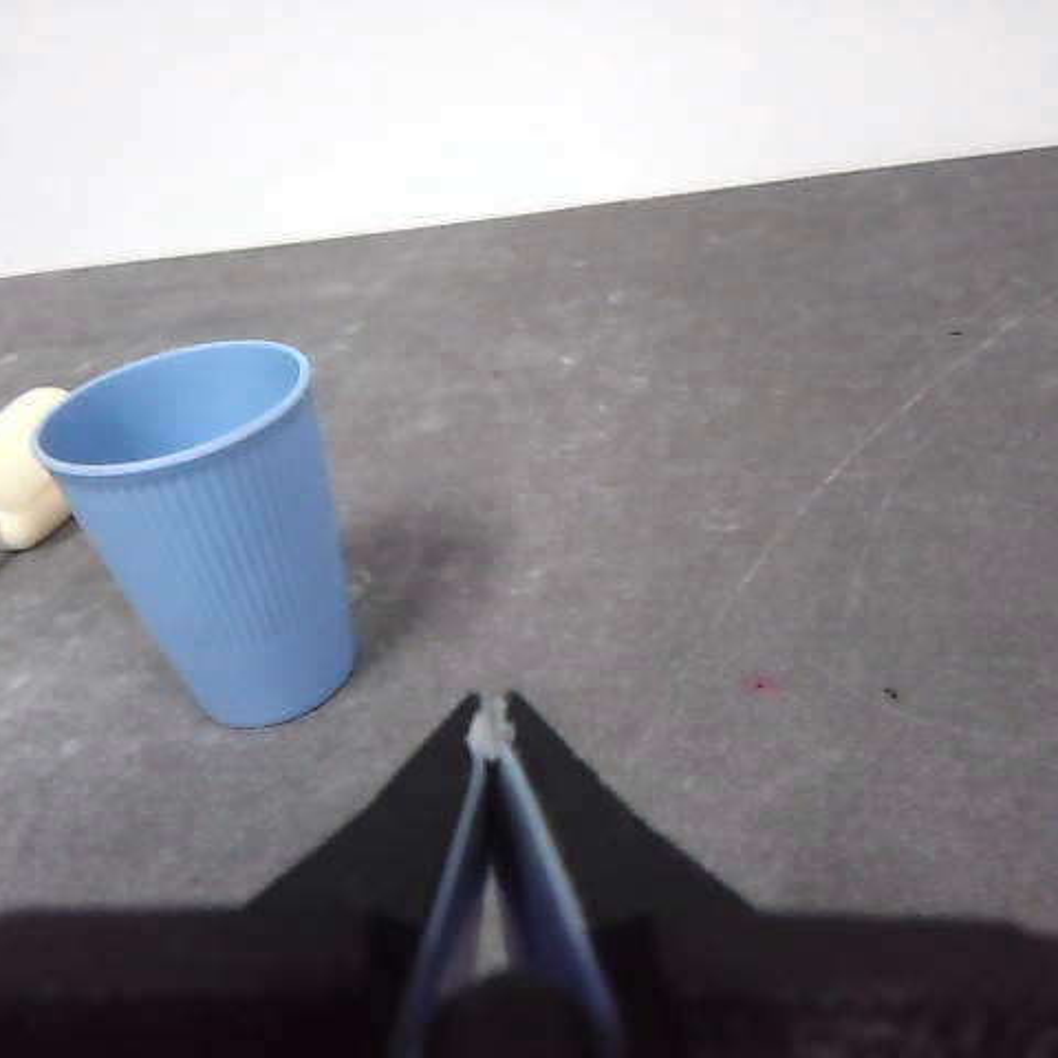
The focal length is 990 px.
Prompt: What's your best estimate of how long the blue ribbed cup is in cm? Answer in JSON.
Response: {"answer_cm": 12.1}

